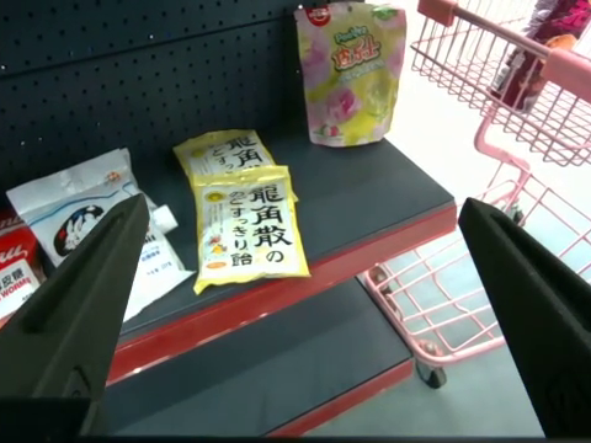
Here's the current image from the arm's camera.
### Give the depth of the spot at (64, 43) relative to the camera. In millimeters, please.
464

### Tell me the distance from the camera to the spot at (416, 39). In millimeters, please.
617

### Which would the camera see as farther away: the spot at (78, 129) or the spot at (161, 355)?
spot at (78, 129)

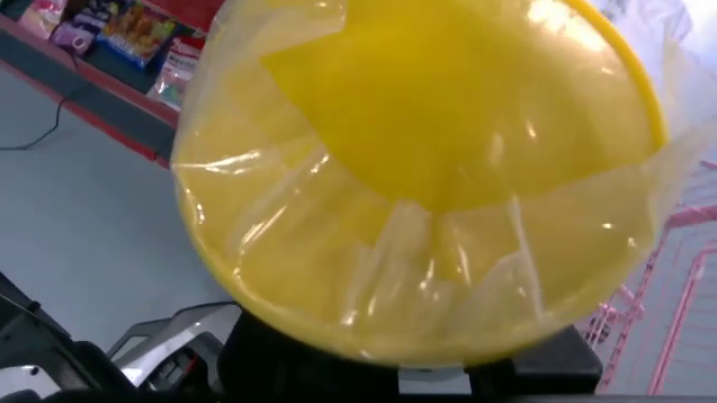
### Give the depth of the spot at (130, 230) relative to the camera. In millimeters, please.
1227

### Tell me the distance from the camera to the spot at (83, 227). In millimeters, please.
1244

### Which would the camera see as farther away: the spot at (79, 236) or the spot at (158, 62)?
spot at (79, 236)

